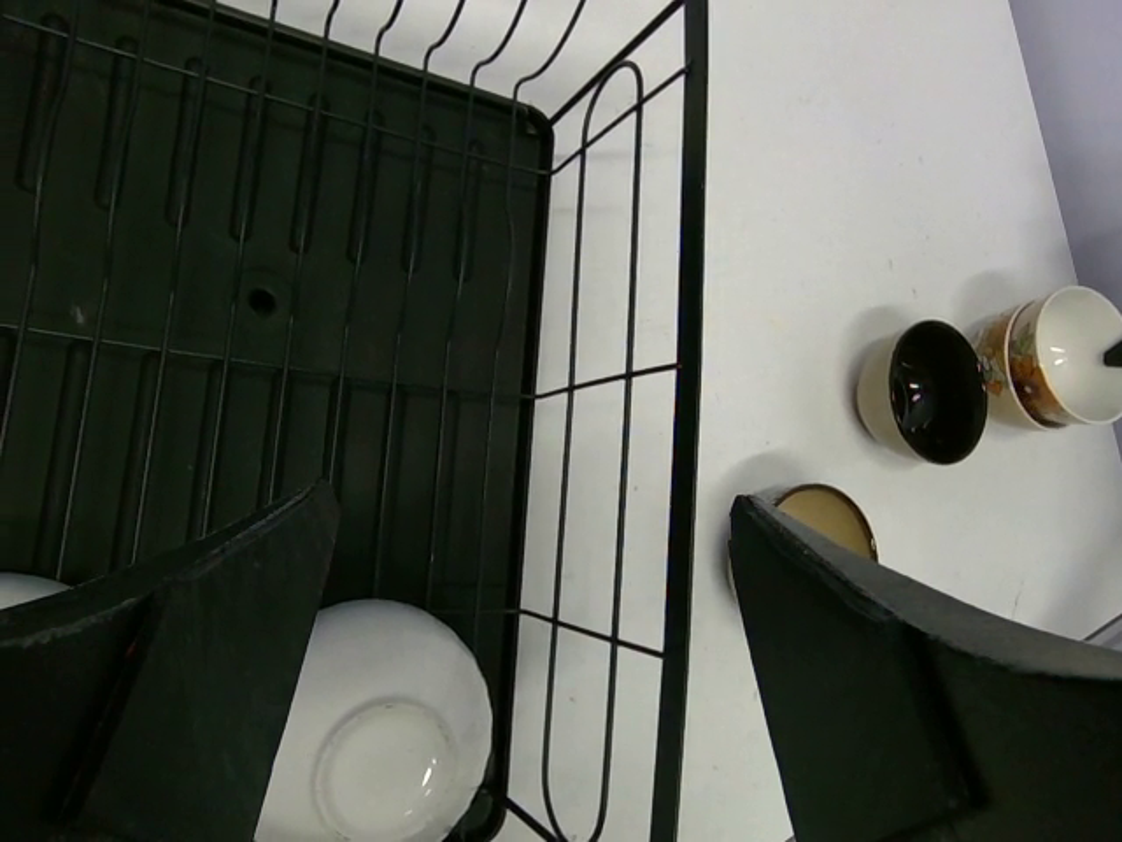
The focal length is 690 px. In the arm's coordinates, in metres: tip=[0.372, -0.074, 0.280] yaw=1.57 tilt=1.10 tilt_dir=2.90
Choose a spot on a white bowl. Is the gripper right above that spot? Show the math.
White bowl: pixel (383, 753)
Spot straight below the gripper: (358, 523)
Offset right in the image ≈ -0.001 m
Offset up in the image ≈ -0.090 m
Image right, in the arm's axes = (cos(yaw), sin(yaw)) = (cos(1.57), sin(1.57)) = (0.001, 1.000)
Image up, in the arm's axes = (-sin(yaw), cos(yaw)) = (-1.000, 0.001)
Move = offset right · image right + offset up · image up = -0.001 · (0.001, 1.000) + (-0.090) · (-1.000, 0.001) = (0.090, -0.001) m
New position = tip + move = (0.372, -0.074) + (0.090, -0.001) = (0.462, -0.075) m
Length of the move = √(0.090² + (-0.001)²) = 0.090 m
Lined up (within 0.02 m)? 0.090 ≥ 0.02, so no
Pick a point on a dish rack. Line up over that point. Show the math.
Dish rack: pixel (372, 246)
Spot straight below the gripper: (358, 523)
Offset right in the image ≈ -0.002 m
Offset up in the image ≈ 0.153 m
Image right, in the arm's axes = (cos(yaw), sin(yaw)) = (cos(1.57), sin(1.57)) = (0.001, 1.000)
Image up, in the arm's axes = (-sin(yaw), cos(yaw)) = (-1.000, 0.001)
Move = offset right · image right + offset up · image up = -0.002 · (0.001, 1.000) + 0.153 · (-1.000, 0.001) = (-0.153, -0.002) m
New position = tip + move = (0.372, -0.074) + (-0.153, -0.002) = (0.219, -0.076) m
Length of the move = √((-0.153)² + (-0.002)²) = 0.153 m
Lined up before moving (within 0.02 m)? 0.153 ≥ 0.02, so no
